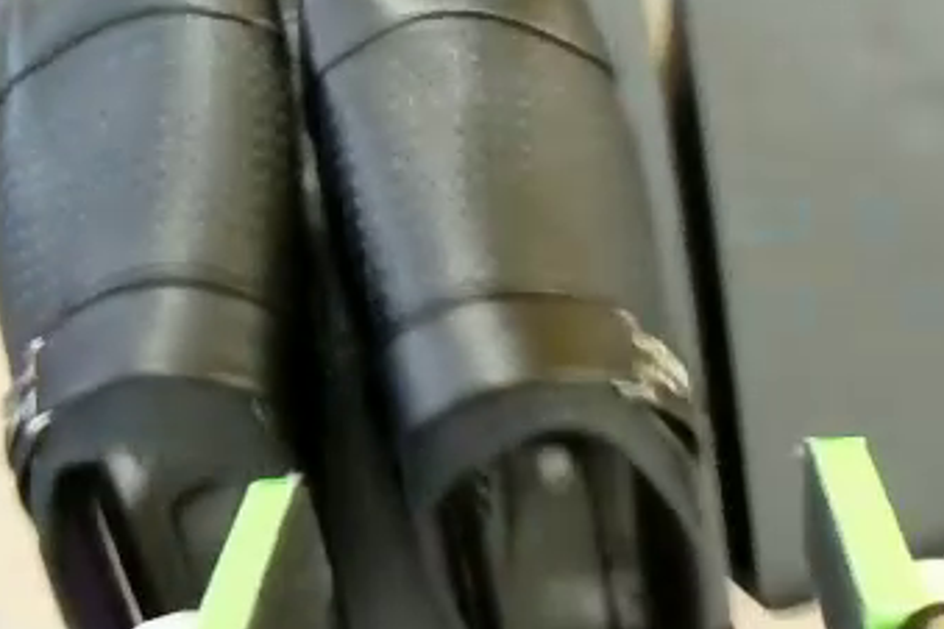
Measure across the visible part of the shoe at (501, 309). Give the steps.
Real size ≈ 7.1 cm
Edges: (373, 342), (654, 271)
Size in the image = sqrt((654 - 373)^2 + (342 - 271)^2) = 290 px
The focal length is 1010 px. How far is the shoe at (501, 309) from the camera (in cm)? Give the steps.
Distance from the camera = focal length * real size / size in the image = 1010 * 7.1 / 290 = 24.7 cm
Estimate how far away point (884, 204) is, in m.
0.325
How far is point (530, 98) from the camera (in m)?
0.247
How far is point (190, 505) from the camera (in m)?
0.261
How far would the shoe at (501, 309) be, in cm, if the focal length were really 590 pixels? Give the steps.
Distance from the camera = focal length * real size / size in the image = 590 * 7.1 / 290 = 14.4 cm
